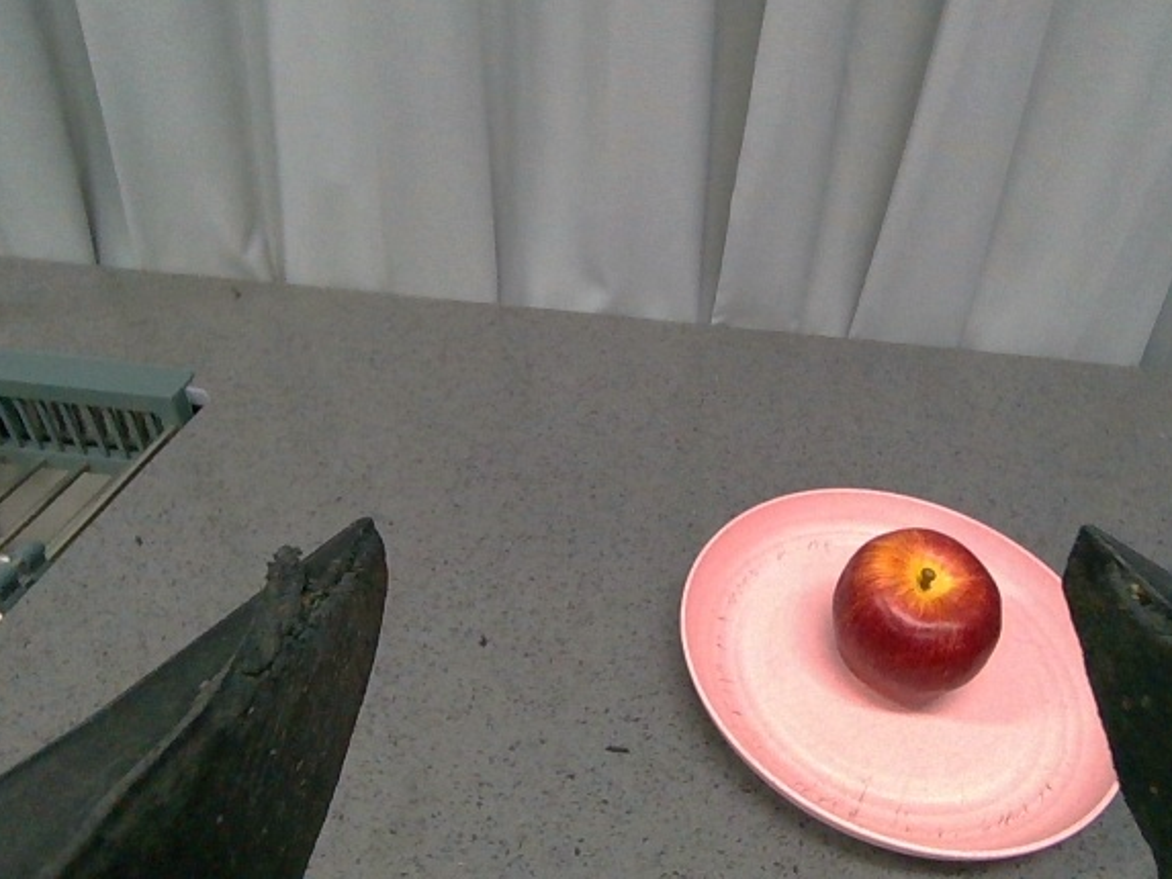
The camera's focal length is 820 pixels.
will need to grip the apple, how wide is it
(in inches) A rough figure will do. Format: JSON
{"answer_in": 3}
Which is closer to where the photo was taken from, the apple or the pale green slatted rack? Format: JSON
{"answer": "apple"}
